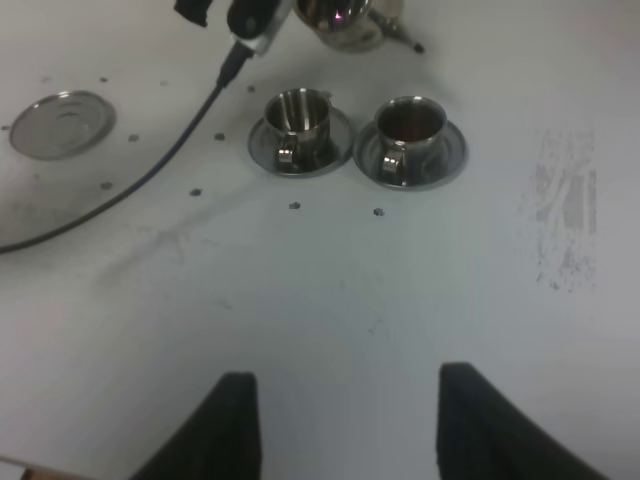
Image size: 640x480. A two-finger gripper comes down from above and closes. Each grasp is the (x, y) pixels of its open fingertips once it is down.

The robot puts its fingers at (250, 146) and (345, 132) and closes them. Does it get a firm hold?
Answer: Yes

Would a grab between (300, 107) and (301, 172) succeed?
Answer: Yes

